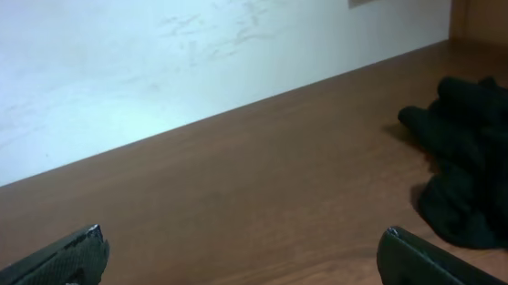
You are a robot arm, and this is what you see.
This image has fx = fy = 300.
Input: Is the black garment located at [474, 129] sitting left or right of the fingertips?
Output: right
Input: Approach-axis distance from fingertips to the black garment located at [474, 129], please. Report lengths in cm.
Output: ~22.8 cm
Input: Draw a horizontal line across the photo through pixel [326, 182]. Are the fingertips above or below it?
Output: below
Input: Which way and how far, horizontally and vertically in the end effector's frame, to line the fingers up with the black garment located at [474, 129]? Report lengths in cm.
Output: right: 25.8 cm, down: 6.2 cm
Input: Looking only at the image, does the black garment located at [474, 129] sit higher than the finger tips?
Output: yes
